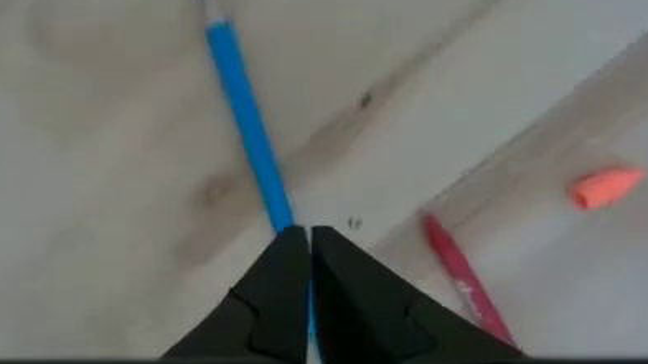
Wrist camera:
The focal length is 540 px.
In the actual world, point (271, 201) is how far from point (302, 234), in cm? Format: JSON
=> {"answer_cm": 7.7}
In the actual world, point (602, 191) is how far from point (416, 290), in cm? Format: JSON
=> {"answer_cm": 14.7}
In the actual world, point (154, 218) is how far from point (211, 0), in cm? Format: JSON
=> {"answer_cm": 7.2}
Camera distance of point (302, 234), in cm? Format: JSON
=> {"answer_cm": 10.2}
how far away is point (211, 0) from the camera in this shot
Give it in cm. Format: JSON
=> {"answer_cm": 15.1}
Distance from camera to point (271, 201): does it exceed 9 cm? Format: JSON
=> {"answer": true}
